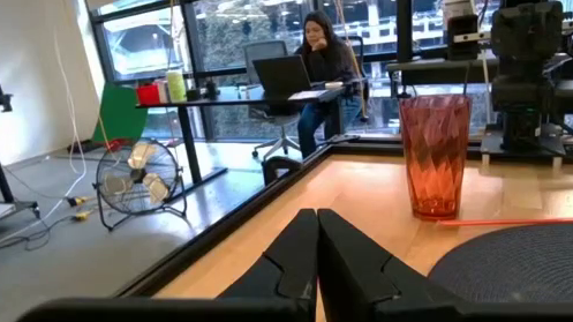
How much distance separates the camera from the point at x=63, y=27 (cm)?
391.2
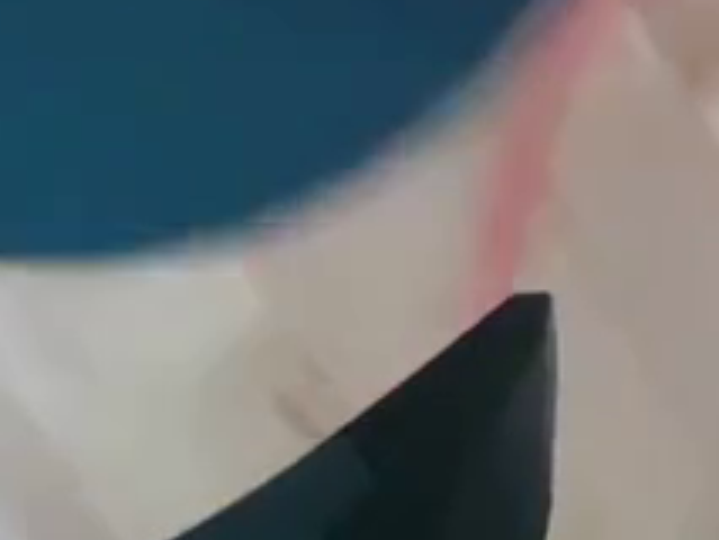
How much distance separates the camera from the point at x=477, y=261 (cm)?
33.7
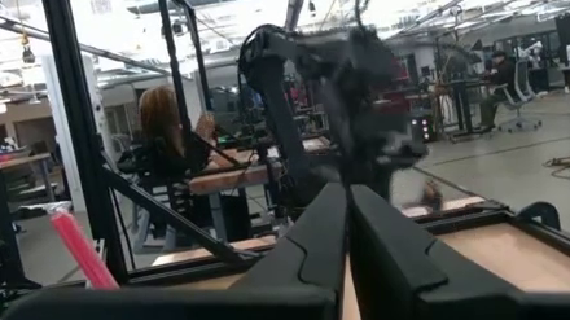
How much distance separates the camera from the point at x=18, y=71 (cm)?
471.4
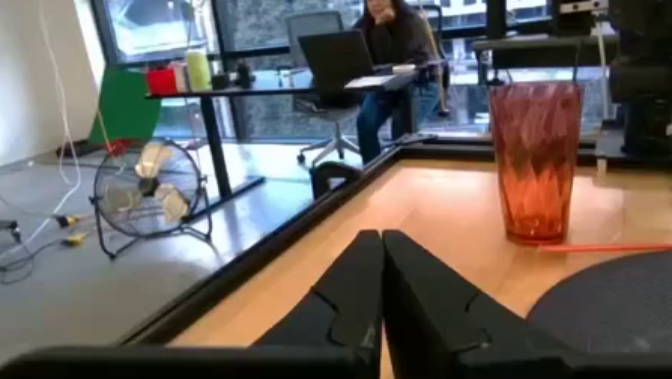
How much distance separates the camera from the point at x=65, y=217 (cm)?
277.6
